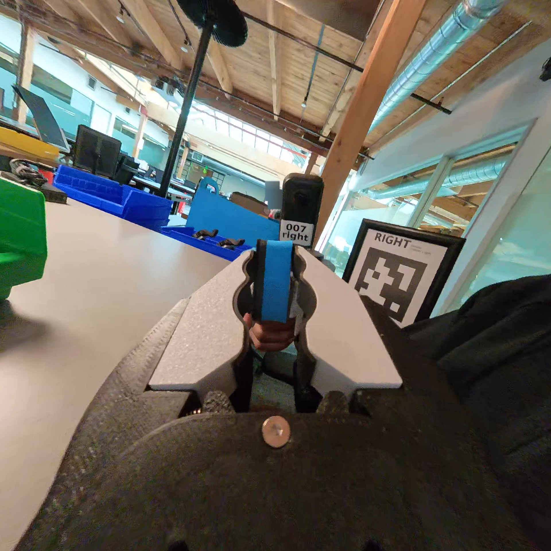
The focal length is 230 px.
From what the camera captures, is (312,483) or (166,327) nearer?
(312,483)

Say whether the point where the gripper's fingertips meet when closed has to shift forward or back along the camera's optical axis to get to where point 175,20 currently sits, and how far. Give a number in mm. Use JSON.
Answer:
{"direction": "forward", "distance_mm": 3712}

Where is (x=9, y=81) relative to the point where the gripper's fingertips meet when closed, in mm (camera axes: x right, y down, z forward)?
(-5324, -3868, 4467)

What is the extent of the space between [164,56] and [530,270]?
6.480 metres

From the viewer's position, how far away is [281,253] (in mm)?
128

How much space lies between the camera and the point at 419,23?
7.803 feet

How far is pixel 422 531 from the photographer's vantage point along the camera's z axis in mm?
38

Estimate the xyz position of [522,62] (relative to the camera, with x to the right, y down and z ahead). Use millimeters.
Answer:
(2181, -1882, 2042)

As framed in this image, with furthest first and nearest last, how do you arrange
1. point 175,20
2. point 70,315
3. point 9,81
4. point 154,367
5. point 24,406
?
point 9,81
point 175,20
point 70,315
point 24,406
point 154,367

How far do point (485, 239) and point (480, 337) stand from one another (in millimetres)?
2030

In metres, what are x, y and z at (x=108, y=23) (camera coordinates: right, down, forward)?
(-3.128, -4.704, 4.318)

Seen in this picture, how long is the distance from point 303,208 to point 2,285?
273 mm

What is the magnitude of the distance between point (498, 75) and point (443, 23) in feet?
3.956

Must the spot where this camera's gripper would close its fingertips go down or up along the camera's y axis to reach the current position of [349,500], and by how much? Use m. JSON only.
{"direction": "down", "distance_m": 0.056}

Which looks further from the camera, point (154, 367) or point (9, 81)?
point (9, 81)

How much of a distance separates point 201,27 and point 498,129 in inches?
97.63

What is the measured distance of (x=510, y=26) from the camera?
83.04 inches

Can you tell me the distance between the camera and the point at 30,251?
0.206m

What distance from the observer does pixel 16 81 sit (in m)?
4.606

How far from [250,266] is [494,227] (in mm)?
2336

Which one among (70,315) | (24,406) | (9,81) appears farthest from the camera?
(9,81)

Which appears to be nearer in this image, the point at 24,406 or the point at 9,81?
the point at 24,406

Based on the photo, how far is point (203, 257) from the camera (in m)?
0.587

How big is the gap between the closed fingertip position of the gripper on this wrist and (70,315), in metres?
0.218

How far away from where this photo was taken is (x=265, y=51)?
3685 millimetres

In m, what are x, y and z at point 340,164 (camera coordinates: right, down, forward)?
(0.457, -0.779, 1.619)

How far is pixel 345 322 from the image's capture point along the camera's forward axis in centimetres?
8.2
